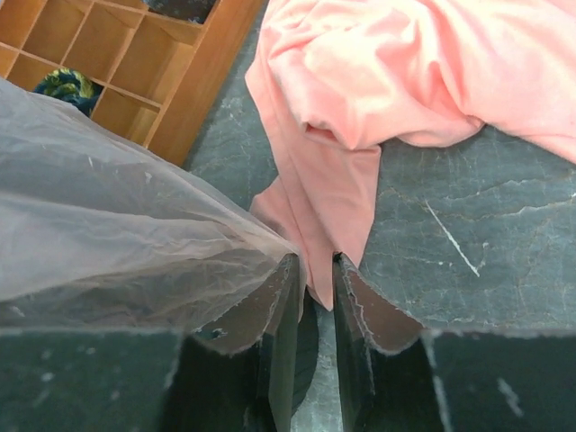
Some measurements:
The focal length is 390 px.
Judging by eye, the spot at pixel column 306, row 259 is 32 centimeters from the camera.
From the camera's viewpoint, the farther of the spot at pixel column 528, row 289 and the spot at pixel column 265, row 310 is the spot at pixel column 528, row 289.
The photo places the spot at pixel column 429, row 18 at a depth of 29 centimeters.
